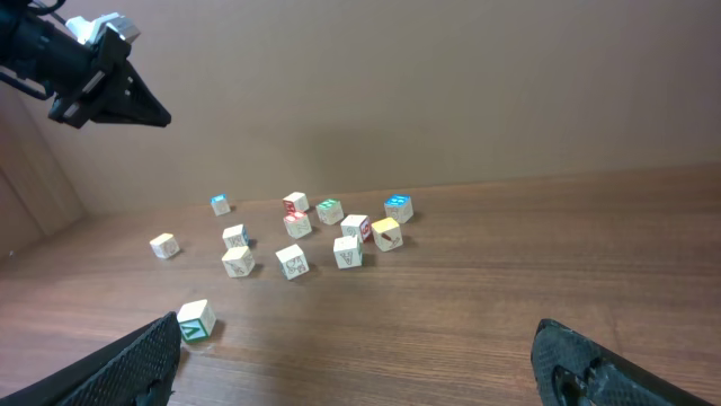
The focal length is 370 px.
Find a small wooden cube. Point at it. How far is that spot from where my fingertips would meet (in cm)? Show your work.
Where the fingertips would meet: pixel (356, 336), depth ≈ 9.5 cm
Small wooden cube: pixel (346, 246), depth ≈ 45.1 cm
Forward = object depth - fingertip depth = 45.1 - 9.5 = 35.6 cm
Right of the fingertips ≈ -1.3 cm
Down from the fingertips ≈ 2.0 cm
Straight-line distance = sqrt(forward^2 + right^2 + down^2) = sqrt(35.6^2 + (-1.3)^2 + 2.0^2) = 35.7 cm
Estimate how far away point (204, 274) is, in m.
0.525
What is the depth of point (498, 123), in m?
0.548
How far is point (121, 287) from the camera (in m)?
0.549
